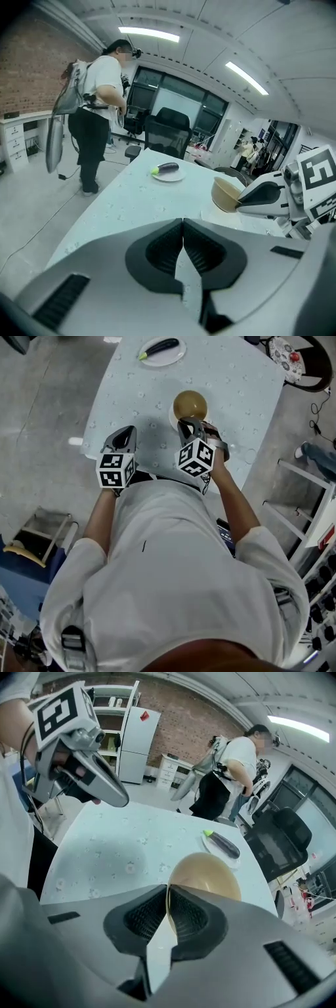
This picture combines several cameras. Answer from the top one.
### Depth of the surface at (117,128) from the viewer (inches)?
123.5 in.

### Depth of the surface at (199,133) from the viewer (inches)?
142.7 in.

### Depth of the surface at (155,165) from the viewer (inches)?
18.3 in.

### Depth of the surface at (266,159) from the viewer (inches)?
123.5 in.

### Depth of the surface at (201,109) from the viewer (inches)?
127.2 in.

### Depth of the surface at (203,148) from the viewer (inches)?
143.1 in.

